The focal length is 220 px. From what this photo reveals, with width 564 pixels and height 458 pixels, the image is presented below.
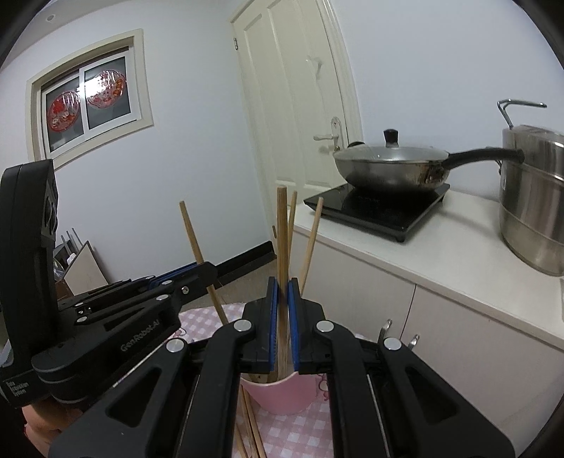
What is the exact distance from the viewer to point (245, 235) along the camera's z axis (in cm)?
176.1

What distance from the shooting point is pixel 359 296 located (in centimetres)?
41.2

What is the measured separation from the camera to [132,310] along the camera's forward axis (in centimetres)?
8.1

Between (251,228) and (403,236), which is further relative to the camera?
(251,228)

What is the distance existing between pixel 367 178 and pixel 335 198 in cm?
10.5

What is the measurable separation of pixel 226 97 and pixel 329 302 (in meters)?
1.521

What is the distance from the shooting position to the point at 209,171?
1.465 meters

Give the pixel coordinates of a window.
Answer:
(88, 102)

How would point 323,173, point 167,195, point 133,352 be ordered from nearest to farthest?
point 133,352, point 323,173, point 167,195

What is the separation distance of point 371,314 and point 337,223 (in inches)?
8.57

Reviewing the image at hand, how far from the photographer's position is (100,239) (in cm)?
112.6

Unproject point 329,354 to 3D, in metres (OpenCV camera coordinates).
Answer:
(0.018, 0.045, 0.069)

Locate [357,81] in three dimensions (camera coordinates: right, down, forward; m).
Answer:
(0.302, -0.586, 0.675)

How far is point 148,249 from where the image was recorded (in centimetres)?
135.2

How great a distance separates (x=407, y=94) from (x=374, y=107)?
6.11 inches

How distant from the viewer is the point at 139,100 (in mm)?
1049

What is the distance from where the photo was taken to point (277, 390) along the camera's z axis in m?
0.153

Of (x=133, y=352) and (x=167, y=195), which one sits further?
(x=167, y=195)
